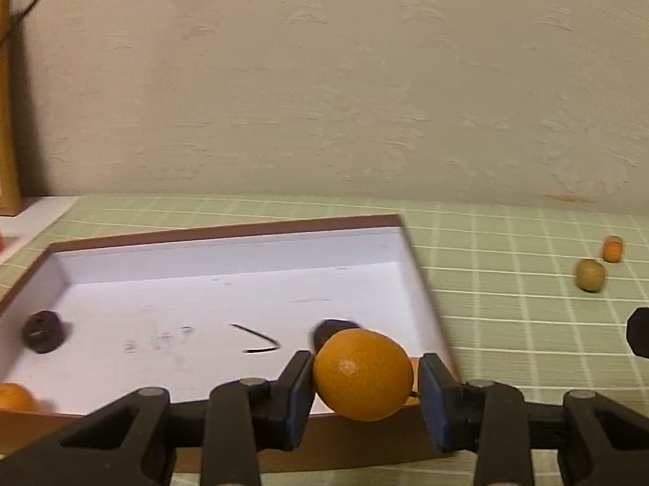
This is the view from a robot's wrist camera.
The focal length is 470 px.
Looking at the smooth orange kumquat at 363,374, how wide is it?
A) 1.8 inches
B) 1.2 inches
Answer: B)
